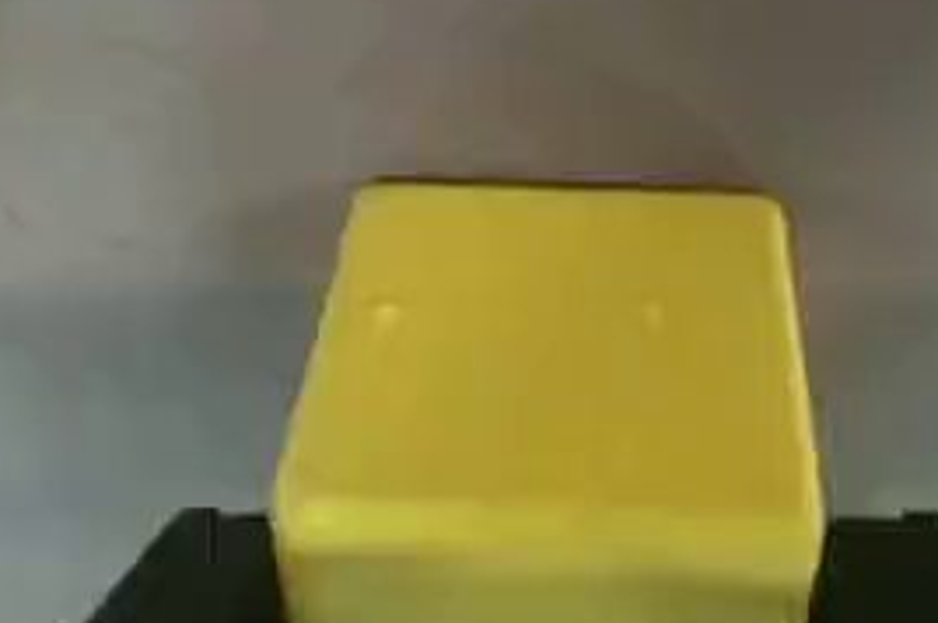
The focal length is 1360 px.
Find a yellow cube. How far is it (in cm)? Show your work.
Location: (551, 519)
Opposite edges: (274, 491), (820, 505)
Span in pixels = √((820 - 274)² + (505 - 491)²) = 546 px
Physical span ≈ 4.8 cm
Depth = focal length · physical span / span in pixels = 1360 · 4.8 / 546 = 12.0 cm
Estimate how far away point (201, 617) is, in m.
0.12
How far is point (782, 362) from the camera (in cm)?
13.2
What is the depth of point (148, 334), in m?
0.17
